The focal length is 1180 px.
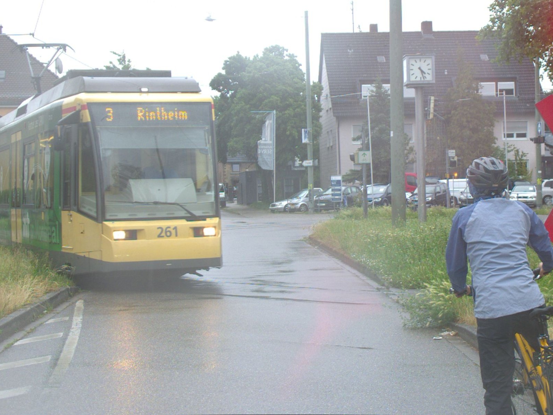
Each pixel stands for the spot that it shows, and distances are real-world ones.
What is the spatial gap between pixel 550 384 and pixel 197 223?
12.2 m

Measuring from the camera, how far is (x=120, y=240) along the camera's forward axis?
1725cm

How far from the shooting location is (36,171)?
29.2ft

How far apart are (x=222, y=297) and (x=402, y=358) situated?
629 cm

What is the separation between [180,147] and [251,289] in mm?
2411

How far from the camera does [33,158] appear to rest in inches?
355

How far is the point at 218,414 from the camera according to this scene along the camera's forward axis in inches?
315

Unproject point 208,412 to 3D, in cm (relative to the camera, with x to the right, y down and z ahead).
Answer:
(-46, 138, 805)

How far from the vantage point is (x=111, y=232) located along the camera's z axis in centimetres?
1722

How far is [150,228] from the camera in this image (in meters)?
17.2

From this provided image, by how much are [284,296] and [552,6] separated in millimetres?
19615

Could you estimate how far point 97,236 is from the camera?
17495 mm

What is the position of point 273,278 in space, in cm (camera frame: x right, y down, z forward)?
(-5, 117, 1958)

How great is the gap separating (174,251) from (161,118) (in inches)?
84.8

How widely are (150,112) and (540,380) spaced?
41.1 ft

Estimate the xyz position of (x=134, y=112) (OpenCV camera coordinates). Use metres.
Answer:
(-2.15, -1.43, 17.93)

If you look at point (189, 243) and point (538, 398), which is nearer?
point (538, 398)

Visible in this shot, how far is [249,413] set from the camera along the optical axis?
8044mm

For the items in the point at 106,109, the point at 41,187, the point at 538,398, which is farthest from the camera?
the point at 106,109

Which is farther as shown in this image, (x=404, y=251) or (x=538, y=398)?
(x=404, y=251)

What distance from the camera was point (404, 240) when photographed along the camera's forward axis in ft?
69.8

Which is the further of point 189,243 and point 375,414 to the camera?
point 189,243

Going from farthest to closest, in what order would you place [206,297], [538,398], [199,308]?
1. [206,297]
2. [199,308]
3. [538,398]
